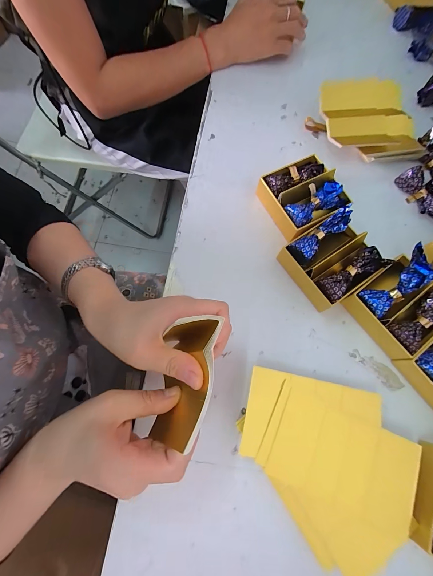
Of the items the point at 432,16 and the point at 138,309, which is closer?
the point at 138,309

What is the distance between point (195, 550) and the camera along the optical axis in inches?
9.23

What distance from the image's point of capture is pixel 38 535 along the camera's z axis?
0.450 metres

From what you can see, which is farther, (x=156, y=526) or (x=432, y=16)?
(x=432, y=16)

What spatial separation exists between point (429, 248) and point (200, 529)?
0.395m

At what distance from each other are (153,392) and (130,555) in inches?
6.42

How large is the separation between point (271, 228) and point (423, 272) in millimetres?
171

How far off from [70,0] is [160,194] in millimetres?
919

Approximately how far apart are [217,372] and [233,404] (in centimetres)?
3.7

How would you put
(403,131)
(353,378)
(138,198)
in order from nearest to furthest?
(353,378), (403,131), (138,198)

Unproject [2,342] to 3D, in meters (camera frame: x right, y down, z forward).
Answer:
(-0.168, 0.042, 0.201)

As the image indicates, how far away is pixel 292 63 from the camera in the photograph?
44.4cm

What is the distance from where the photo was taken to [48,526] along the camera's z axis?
464 mm

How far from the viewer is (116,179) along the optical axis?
0.832 meters

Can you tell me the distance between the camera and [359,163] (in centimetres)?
37.4

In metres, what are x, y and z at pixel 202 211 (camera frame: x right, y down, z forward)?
(-0.020, -0.105, 0.346)

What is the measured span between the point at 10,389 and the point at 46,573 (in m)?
0.446

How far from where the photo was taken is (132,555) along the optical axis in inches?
9.20

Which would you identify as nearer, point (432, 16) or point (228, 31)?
point (228, 31)

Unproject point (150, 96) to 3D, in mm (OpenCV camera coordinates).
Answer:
(-110, -320, 424)

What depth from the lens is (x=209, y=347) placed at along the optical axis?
189 mm

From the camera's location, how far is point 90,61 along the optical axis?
0.372 m

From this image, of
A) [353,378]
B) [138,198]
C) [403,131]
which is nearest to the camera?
[353,378]
